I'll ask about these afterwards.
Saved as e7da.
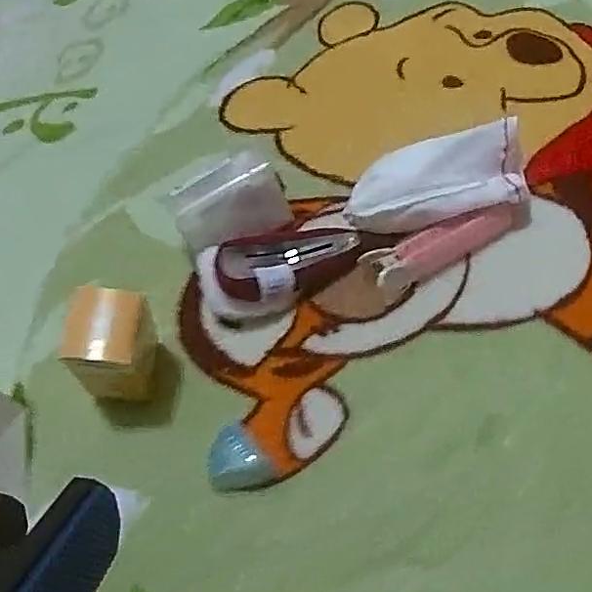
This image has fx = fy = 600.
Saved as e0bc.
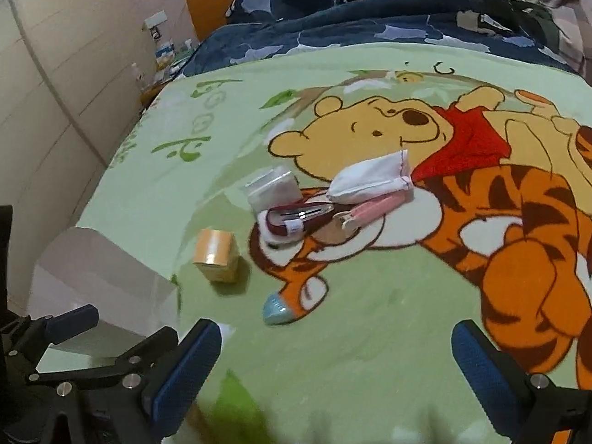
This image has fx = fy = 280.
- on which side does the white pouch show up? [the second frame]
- Right
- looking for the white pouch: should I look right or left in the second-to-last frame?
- Right
